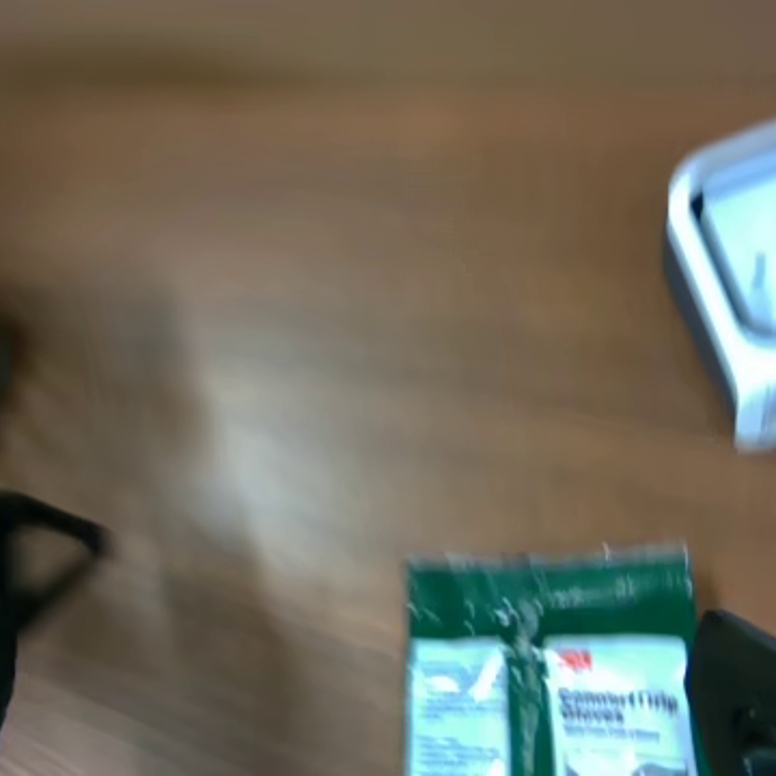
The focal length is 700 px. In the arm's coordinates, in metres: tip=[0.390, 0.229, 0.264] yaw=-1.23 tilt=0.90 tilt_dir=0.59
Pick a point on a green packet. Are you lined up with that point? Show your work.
Green packet: pixel (552, 639)
Spot straight below the gripper: (521, 691)
Error right in the image ≈ 0.017 m
Error up in the image ≈ 0.021 m
Image right, in the arm's axes = (cos(yaw), sin(yaw)) = (cos(-1.23), sin(-1.23)) = (0.334, -0.942)
Image up, in the arm's axes = (-sin(yaw), cos(yaw)) = (0.942, 0.334)
Move = error right × image right + error up × image up = 0.017 × (0.334, -0.942) + 0.021 × (0.942, 0.334) = (0.025, -0.009) m
New position = tip + move = (0.390, 0.229) + (0.025, -0.009) = (0.415, 0.220) m
Length of the move = √(0.025² + (-0.009)²) = 0.027 m
Lined up (within 0.02 m)? 0.027 ≥ 0.02, so no
